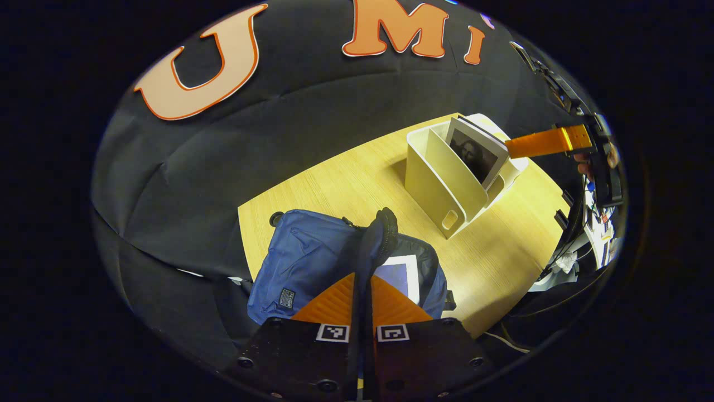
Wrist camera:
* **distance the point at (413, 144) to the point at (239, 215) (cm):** 61.9
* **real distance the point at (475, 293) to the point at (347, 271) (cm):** 33.2
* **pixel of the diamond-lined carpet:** not in frame
